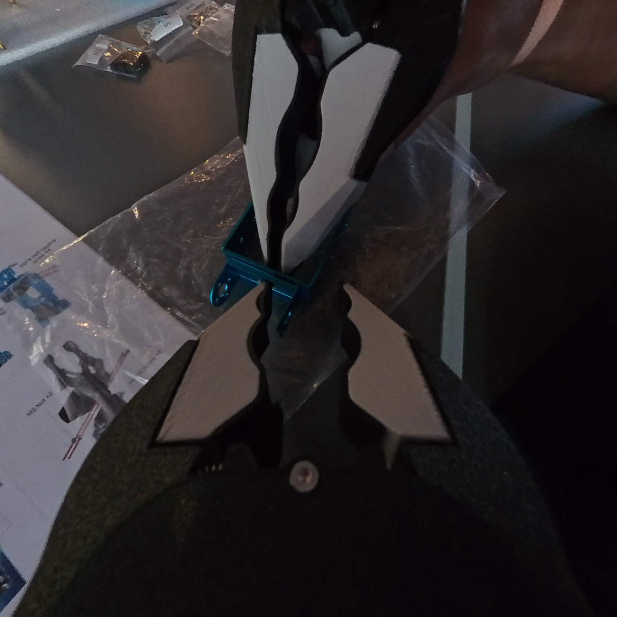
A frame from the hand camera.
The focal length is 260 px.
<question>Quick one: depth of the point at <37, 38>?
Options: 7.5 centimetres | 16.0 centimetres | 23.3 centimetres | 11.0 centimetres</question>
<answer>23.3 centimetres</answer>
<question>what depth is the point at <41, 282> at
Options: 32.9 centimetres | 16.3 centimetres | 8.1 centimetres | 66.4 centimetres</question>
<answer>16.3 centimetres</answer>
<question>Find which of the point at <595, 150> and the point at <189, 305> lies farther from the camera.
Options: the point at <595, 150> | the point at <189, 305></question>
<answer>the point at <595, 150></answer>
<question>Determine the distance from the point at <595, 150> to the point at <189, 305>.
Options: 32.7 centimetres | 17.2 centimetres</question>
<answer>32.7 centimetres</answer>
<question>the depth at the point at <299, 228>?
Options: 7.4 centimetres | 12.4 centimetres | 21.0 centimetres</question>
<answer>12.4 centimetres</answer>
